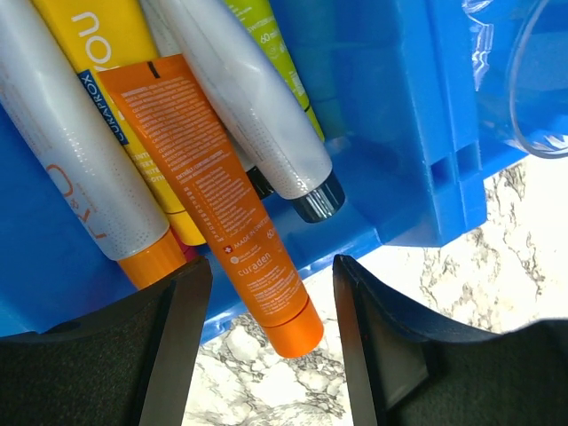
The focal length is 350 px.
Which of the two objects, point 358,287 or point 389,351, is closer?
point 389,351

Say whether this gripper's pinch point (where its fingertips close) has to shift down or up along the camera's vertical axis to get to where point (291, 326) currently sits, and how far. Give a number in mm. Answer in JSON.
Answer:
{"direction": "down", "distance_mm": 33}

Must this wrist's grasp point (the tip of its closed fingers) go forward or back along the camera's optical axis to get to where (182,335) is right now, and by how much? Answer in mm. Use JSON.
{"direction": "back", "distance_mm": 42}

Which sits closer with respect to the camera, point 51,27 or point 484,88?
point 51,27

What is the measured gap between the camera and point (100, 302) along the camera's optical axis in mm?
146

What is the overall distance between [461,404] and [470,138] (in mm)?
95

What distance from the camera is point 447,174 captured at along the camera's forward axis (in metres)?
0.122

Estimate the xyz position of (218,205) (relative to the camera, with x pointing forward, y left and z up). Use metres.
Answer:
(0.146, 0.029, 0.005)

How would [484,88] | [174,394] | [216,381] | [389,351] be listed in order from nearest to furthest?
[389,351] < [174,394] < [484,88] < [216,381]

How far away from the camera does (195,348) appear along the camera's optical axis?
123 mm

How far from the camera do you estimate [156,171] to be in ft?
0.511

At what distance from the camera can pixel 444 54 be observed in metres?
0.100

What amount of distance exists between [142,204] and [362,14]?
0.112m

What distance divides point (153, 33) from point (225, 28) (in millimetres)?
32

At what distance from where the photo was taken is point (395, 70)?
106 millimetres

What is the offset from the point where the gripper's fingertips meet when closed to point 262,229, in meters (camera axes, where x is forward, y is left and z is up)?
(0.006, 0.004, 0.013)

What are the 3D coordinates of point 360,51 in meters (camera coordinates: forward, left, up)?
(0.118, -0.025, 0.056)

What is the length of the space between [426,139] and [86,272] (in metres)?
0.143

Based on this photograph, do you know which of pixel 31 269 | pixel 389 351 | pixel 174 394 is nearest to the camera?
pixel 389 351

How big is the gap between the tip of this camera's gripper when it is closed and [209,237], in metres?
0.029

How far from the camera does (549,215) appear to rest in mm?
323

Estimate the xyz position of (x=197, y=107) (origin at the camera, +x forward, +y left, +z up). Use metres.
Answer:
(0.140, 0.036, 0.044)

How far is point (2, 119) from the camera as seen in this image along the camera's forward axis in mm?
139

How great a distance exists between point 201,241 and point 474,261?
258 millimetres

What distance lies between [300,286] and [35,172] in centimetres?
12.6

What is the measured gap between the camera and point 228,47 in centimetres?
13.3
